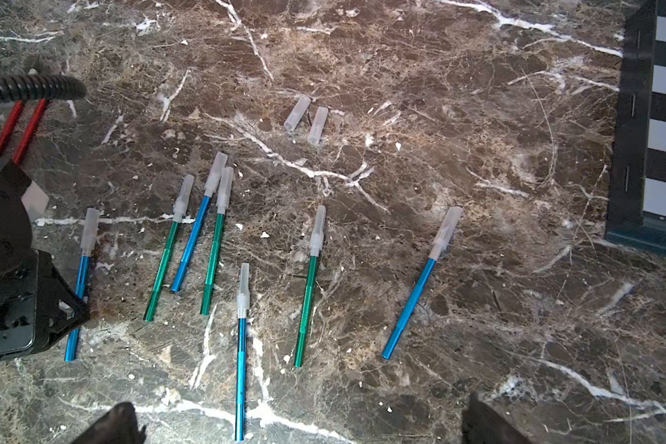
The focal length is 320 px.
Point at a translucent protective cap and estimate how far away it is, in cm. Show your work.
Position in the image: (456, 210)
Opposite edges: (433, 259), (458, 207)
Size in pixels = √((458 - 433)² + (259 - 207)²) = 58 px
Physical size ≈ 5.3 cm
Distance from the camera = focal length × physical size / size in pixels = 320 × 5.3 / 58 = 29.2 cm
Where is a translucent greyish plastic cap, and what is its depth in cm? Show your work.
Position in the image: (89, 236)
Opposite edges: (85, 255), (94, 208)
Size in pixels = √((94 - 85)² + (255 - 208)²) = 48 px
Physical size ≈ 4.8 cm
Distance from the camera = focal length × physical size / size in pixels = 320 × 4.8 / 48 = 32.0 cm
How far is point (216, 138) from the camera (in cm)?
36.1
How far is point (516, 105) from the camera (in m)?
0.338
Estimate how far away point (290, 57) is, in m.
0.382
